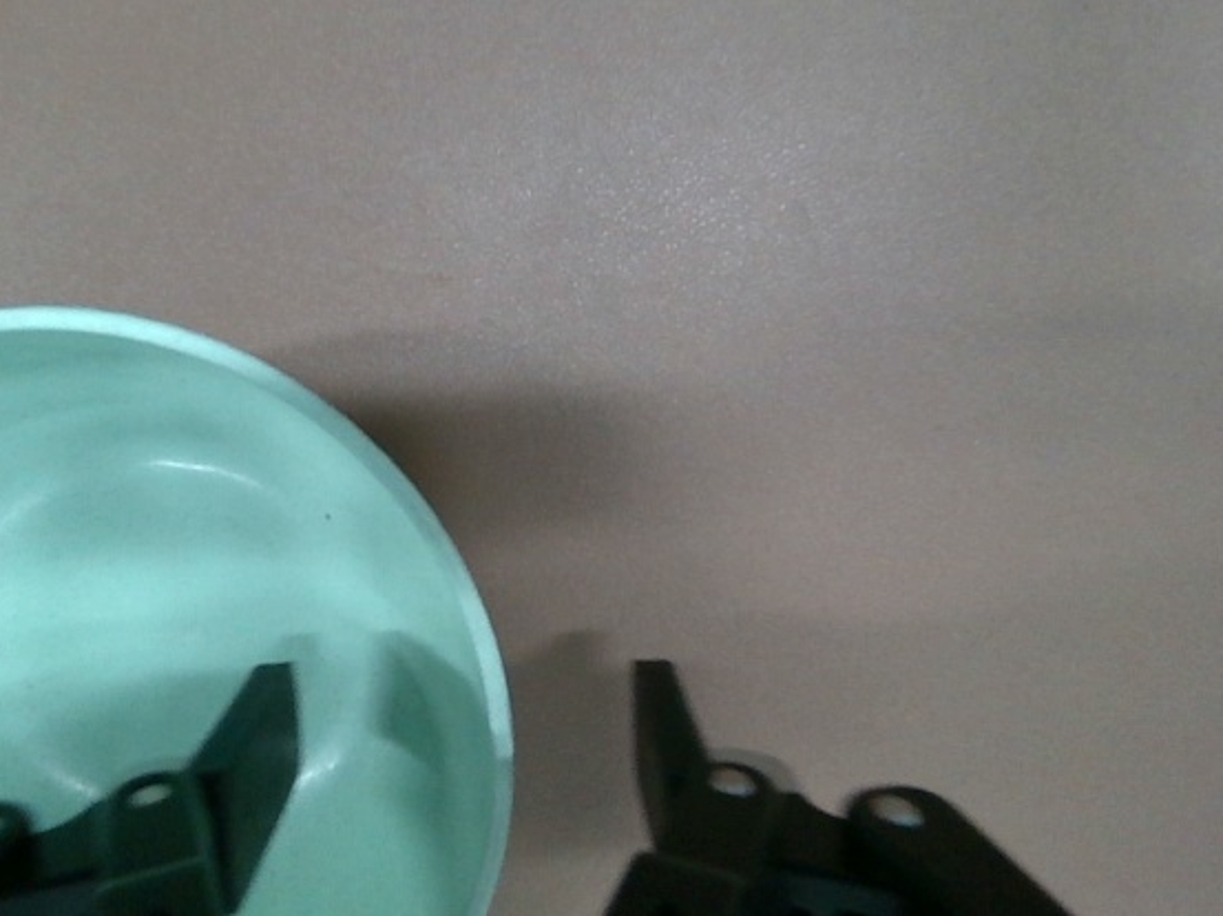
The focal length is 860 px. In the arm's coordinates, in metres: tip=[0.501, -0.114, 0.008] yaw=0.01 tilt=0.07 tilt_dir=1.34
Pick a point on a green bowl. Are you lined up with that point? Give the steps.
Green bowl: at (80, 516)
Where the gripper would land: (464, 700)
Offset right in the image ≈ -0.079 m
Offset up in the image ≈ 0.034 m
Image right, in the arm's axes = (cos(yaw), sin(yaw)) = (cos(0.01), sin(0.01)) = (1.000, 0.010)
Image up, in the arm's axes = (-sin(yaw), cos(yaw)) = (-0.010, 1.000)
Move = offset right × image right + offset up × image up = -0.079 × (1.000, 0.010) + 0.034 × (-0.010, 1.000) = (-0.079, 0.033) m
Target = tip + move = (0.501, -0.114) + (-0.079, 0.033) = (0.422, -0.081) m
Length of the move = √((-0.079)² + 0.033²) = 0.086 m
Lined up (within 0.02 m)? 0.086 ≥ 0.02, so no
